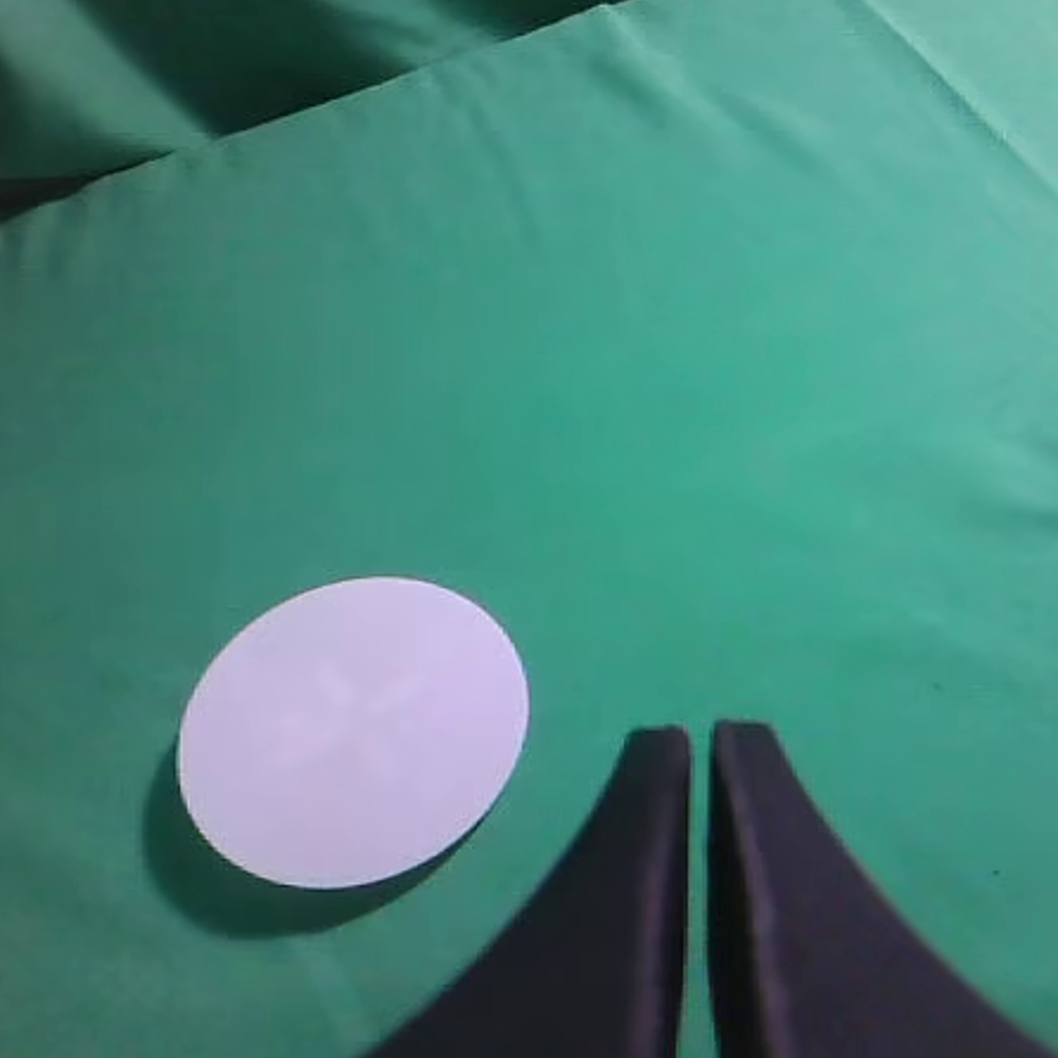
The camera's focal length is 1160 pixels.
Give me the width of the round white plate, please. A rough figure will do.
115 mm
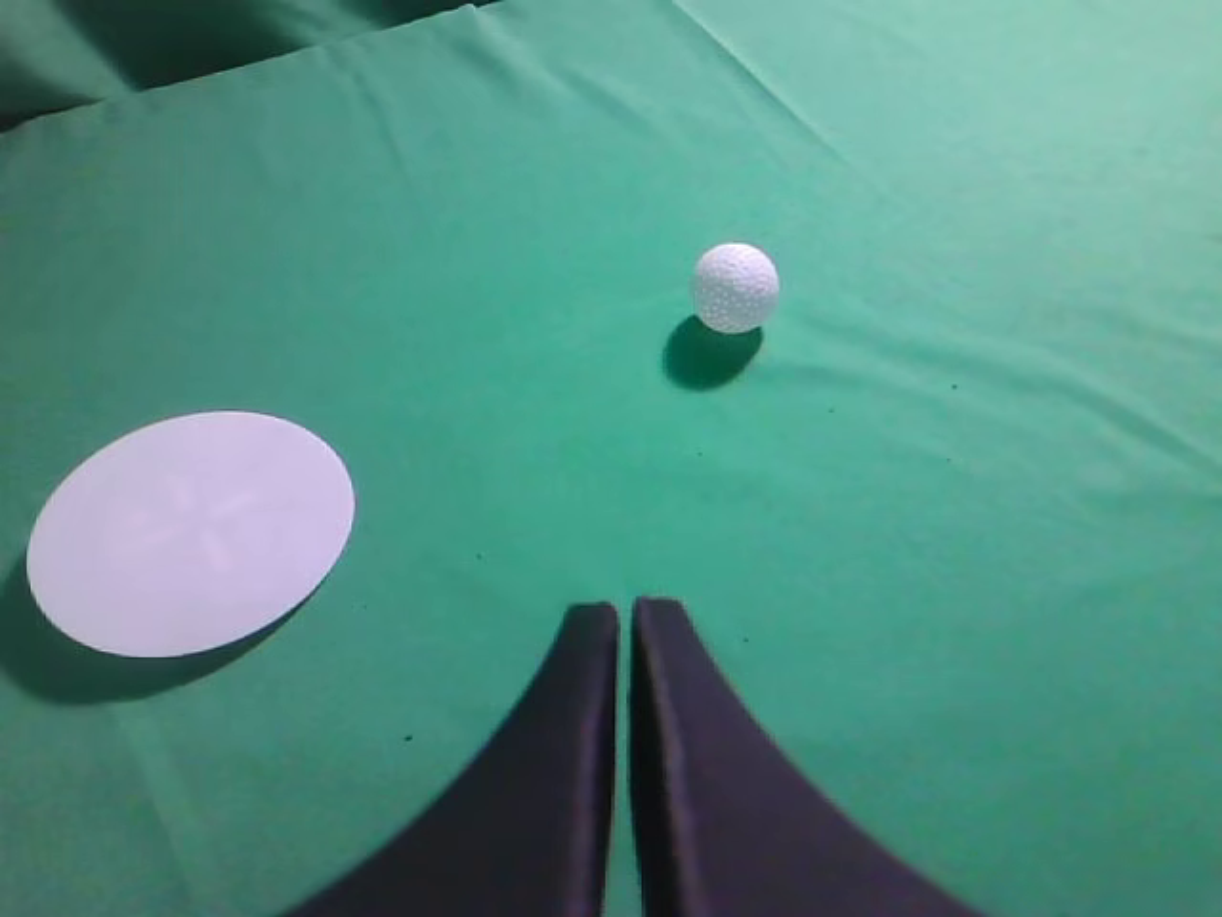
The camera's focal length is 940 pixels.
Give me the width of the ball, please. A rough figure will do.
36 mm
